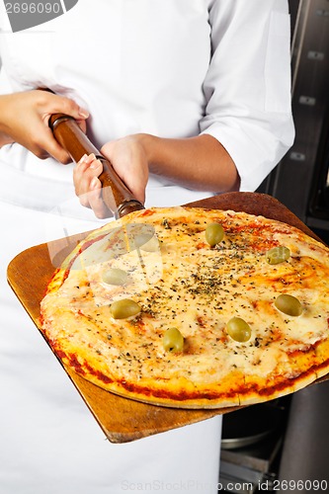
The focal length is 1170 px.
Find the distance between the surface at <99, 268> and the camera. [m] I'd say 1.254 m.
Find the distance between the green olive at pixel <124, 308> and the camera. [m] I'd say 1.179 m.
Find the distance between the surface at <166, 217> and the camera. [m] I'd say 1.330 m.
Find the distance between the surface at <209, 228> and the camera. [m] I'd say 1.285 m.
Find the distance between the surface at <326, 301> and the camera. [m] I'd say 1.213 m.
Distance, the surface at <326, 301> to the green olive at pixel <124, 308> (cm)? About 21.1 cm apart.
